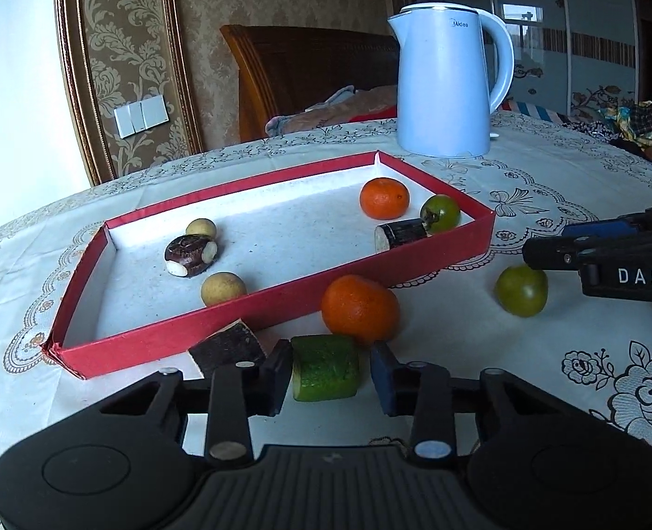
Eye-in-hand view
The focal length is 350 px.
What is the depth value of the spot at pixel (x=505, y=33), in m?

0.411 metres

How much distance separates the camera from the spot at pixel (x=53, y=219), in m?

0.463 metres

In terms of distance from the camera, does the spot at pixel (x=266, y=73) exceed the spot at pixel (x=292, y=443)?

yes

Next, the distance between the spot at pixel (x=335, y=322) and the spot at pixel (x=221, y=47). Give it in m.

1.307 metres

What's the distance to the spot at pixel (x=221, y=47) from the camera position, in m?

1.089 metres

